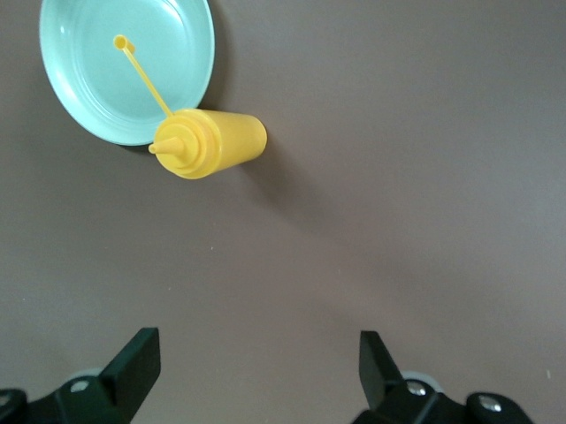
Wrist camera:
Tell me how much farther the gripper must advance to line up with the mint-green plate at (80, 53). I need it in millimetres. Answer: Roughly 239 mm.
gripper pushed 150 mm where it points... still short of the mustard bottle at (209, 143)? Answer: no
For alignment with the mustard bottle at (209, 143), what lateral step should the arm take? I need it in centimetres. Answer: Close to 3.8 cm to the left.
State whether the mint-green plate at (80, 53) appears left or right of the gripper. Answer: Hmm, left.
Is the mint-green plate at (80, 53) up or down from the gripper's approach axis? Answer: You'd move up.
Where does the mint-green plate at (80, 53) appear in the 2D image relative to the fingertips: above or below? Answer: In the 2D image, the mint-green plate at (80, 53) is above the fingertips.
